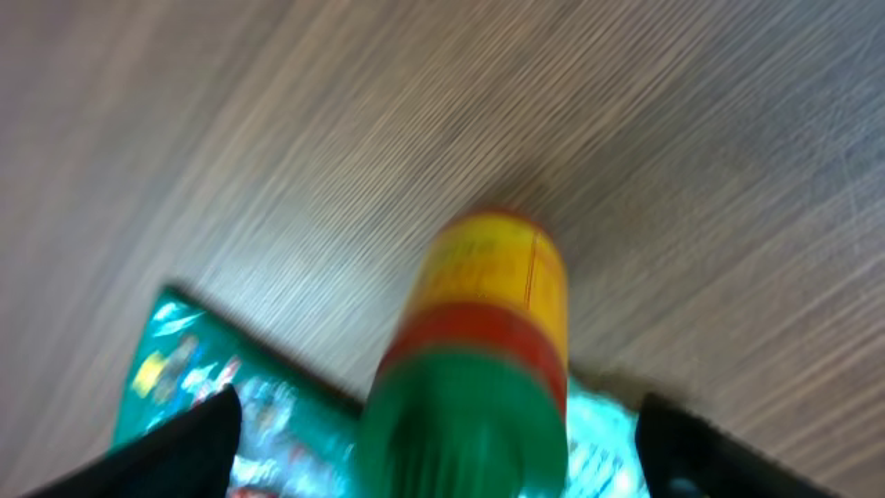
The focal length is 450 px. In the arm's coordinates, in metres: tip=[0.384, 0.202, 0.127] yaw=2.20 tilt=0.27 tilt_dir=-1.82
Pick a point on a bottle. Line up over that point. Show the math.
Bottle: pixel (462, 423)
Spot straight below the gripper: (437, 412)
Error right in the image ≈ 0.006 m
Error up in the image ≈ 0.000 m
Image right, in the arm's axes = (cos(yaw), sin(yaw)) = (cos(2.20), sin(2.20)) = (-0.589, 0.808)
Image up, in the arm's axes = (-sin(yaw), cos(yaw)) = (-0.808, -0.589)
Move = error right * image right + error up * image up = 0.006 * (-0.589, 0.808) + 0.000 * (-0.808, -0.589) = (-0.004, 0.005) m
Goal = tip + move = (0.384, 0.202) + (-0.004, 0.005) = (0.380, 0.207) m
Distance to move = sqrt((-0.004)^2 + 0.005^2) = 0.006 m
Already lined up (within 0.02 m)? 0.006 < 0.02, so yes
